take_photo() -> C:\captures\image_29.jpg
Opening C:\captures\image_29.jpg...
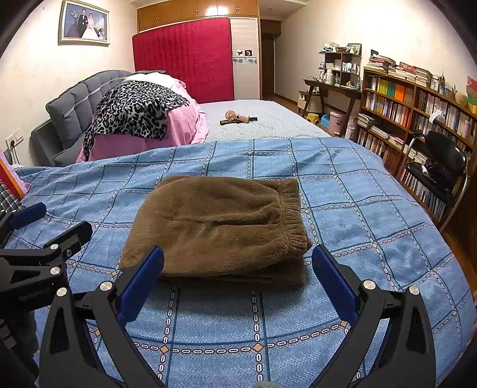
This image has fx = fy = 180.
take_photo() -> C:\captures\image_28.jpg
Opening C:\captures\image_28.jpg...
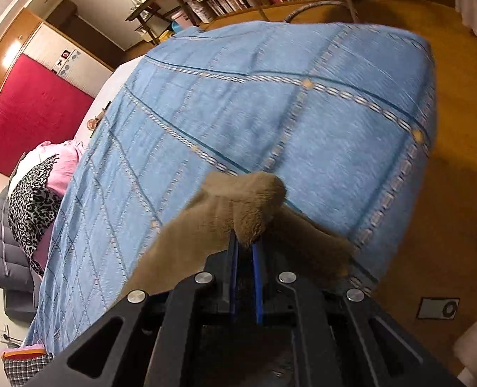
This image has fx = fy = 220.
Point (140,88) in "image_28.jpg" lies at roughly 56.2 cm from the camera.
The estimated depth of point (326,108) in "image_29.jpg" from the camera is 276.5 cm.
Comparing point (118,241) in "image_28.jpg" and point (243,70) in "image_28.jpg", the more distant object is point (118,241) in "image_28.jpg".
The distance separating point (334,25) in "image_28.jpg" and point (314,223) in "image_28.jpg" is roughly 27.3 cm.
